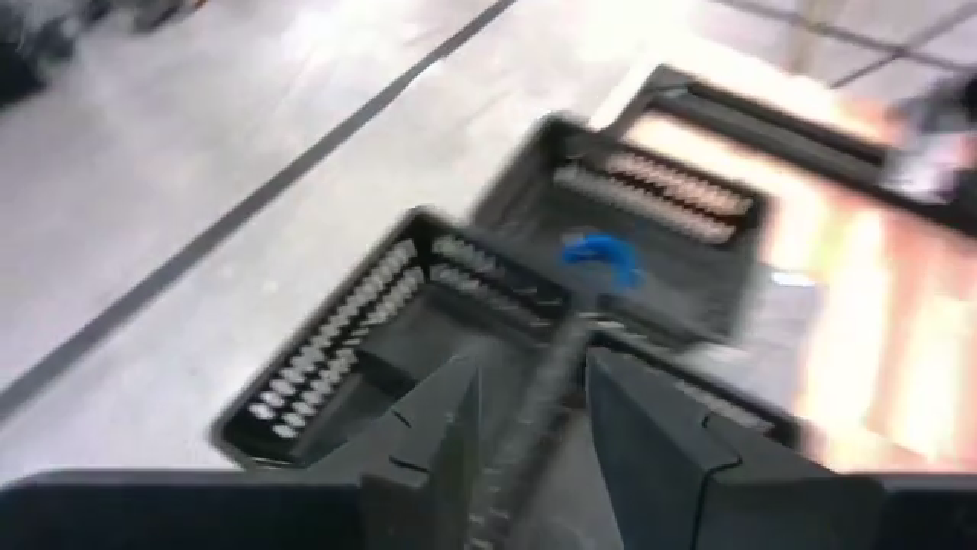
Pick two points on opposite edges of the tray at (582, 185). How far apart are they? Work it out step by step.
Real size ≈ 15.7 cm
Opposite edges: (493, 186), (747, 282)
Size in pixels = sqrt((747 - 493)^2 + (282 - 186)^2) = 272 px
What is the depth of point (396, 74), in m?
1.85
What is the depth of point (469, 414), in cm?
8.3
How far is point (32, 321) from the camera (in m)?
1.31
